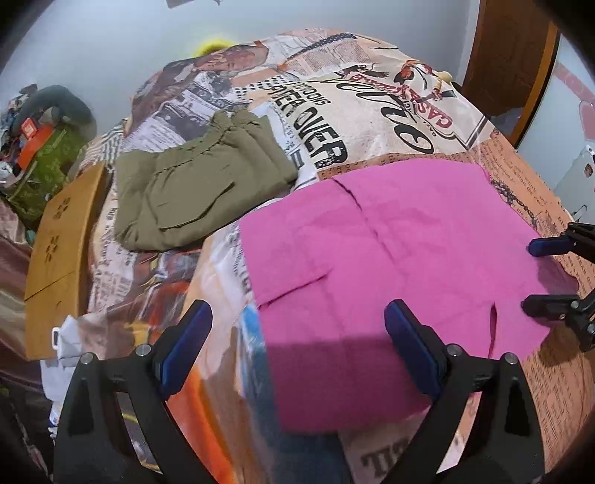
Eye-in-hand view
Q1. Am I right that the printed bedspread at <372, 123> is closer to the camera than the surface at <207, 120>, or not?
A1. yes

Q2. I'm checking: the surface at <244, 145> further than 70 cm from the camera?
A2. no

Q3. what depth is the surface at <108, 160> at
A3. 52.3 cm

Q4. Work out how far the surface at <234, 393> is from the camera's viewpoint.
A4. 12.7 cm

